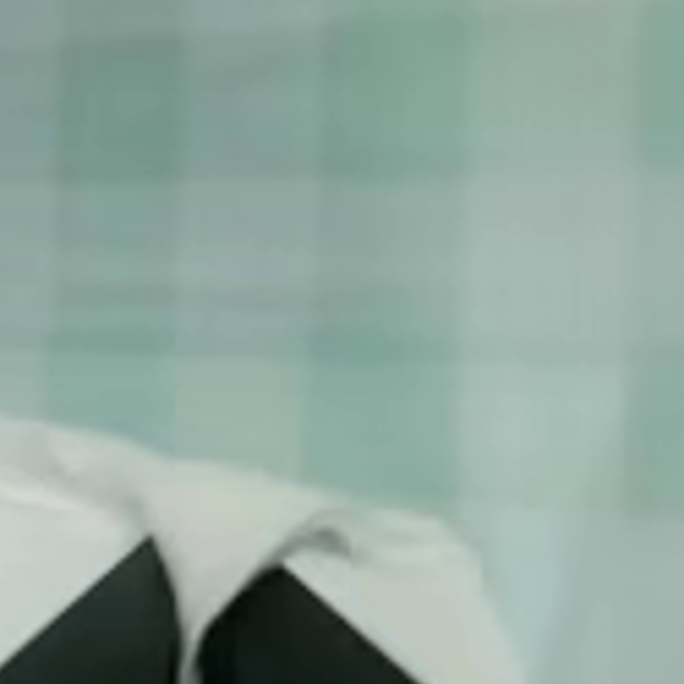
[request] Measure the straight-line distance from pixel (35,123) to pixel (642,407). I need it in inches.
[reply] 7.5 inches
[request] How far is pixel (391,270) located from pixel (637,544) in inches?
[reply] 3.6 inches
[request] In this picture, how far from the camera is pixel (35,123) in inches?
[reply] 14.4 inches
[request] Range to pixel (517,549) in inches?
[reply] 13.0 inches
